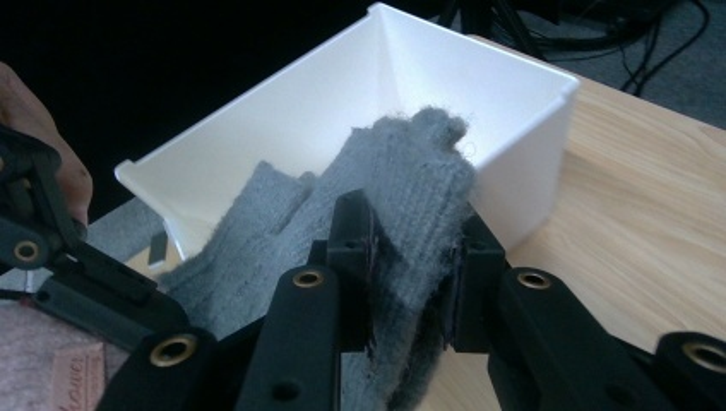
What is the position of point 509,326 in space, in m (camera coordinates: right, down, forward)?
(0.026, 0.022, 0.066)

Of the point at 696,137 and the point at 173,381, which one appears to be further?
the point at 696,137

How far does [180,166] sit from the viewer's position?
13.16 inches

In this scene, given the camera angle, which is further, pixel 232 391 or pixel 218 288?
pixel 218 288

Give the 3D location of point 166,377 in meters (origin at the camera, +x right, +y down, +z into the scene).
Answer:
(-0.027, 0.024, 0.051)

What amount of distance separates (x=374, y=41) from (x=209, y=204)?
23.4 centimetres

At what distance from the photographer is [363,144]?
0.138 m

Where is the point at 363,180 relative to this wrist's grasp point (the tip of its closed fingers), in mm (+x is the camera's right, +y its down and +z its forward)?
(-8, -15, 14)

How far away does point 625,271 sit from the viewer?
29.4 centimetres

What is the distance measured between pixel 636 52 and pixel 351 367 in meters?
1.660

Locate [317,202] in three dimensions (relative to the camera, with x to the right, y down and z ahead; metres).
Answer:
(-0.017, -0.001, 0.139)

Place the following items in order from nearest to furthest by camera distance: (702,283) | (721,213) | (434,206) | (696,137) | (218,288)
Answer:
(434,206) → (218,288) → (702,283) → (721,213) → (696,137)

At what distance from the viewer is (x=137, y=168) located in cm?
31.0

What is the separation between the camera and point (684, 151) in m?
0.342

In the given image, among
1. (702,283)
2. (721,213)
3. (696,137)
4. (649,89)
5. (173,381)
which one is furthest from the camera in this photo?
(649,89)

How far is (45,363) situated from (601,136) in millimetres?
444

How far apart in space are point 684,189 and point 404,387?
0.358 metres

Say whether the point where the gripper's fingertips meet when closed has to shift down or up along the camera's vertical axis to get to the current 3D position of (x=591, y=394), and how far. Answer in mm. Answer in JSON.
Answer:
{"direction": "down", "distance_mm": 17}

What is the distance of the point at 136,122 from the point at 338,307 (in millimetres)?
1032

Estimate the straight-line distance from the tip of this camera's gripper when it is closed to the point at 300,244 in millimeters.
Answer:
37

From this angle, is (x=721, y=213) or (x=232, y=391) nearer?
(x=232, y=391)

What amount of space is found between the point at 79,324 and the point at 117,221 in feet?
5.826

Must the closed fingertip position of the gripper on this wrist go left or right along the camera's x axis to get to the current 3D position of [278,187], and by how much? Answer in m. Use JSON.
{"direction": "left", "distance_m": 0.046}

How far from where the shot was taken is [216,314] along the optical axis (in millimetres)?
143

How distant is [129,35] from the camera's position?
803 mm

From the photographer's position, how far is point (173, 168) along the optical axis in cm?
33.1

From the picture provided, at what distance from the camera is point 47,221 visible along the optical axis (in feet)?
0.313
